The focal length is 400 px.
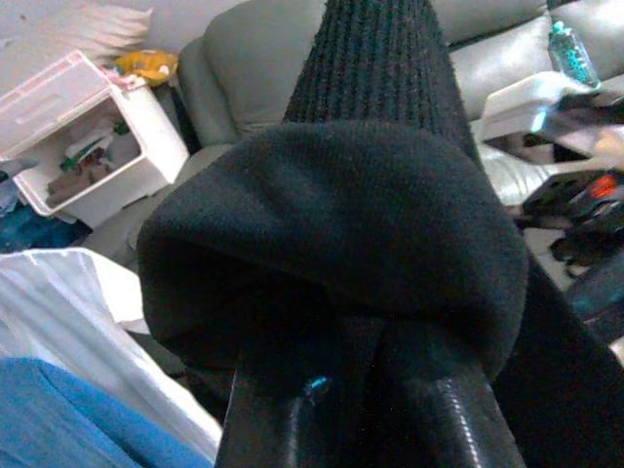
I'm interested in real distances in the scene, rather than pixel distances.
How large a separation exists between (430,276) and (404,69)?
44mm

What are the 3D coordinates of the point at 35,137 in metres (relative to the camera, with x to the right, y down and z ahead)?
(-0.739, -0.260, 1.033)

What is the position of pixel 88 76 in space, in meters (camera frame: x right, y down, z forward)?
(-0.574, -0.406, 0.990)

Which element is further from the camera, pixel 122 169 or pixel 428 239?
pixel 122 169

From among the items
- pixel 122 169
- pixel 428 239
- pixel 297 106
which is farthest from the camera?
pixel 122 169

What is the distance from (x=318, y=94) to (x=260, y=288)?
41mm

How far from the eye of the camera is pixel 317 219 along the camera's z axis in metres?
0.062

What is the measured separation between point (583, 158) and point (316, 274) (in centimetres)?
18.3

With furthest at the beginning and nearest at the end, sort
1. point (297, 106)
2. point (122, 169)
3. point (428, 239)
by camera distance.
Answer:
point (122, 169), point (297, 106), point (428, 239)

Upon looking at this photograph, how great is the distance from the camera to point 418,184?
0.061 m

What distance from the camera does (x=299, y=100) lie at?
0.275ft

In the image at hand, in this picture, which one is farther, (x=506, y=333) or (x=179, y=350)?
(x=179, y=350)

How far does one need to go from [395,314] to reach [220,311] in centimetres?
3.6

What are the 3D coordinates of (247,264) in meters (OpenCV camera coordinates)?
(-0.012, 0.005, 0.072)

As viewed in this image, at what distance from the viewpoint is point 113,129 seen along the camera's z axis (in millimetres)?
1157

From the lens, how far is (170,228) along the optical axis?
64 mm

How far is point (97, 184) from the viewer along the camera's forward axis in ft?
3.402

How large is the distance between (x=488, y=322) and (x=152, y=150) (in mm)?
1142

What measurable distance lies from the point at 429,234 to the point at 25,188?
1.253 meters

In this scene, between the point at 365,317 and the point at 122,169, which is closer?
the point at 365,317

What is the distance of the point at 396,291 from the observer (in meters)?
0.065

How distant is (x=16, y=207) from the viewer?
3.410 feet

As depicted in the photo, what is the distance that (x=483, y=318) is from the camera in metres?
0.065
